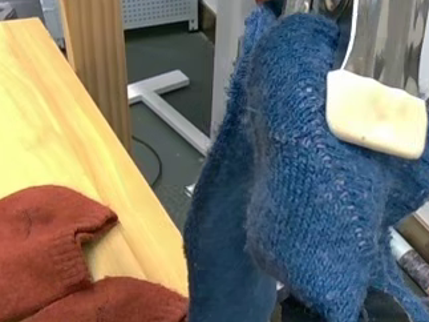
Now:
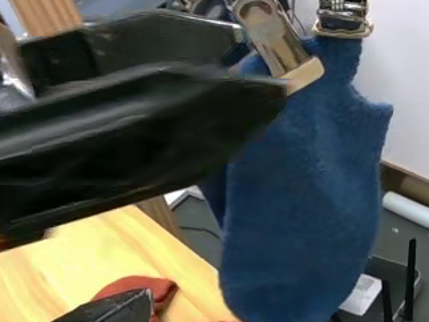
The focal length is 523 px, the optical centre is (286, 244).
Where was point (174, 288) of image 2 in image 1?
[113, 221]
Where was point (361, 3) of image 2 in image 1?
moved
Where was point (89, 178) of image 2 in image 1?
moved
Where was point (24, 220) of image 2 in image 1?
moved
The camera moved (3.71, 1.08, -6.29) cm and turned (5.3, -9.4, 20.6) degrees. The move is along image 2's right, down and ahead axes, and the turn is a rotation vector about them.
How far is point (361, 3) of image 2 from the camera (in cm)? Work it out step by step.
Same point in image 1: it moved, so can't triangulate
Depth by eye ≈ 17.2 cm
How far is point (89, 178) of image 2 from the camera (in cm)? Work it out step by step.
Same point in image 1: it moved, so can't triangulate
Depth by eye ≈ 11.0 cm
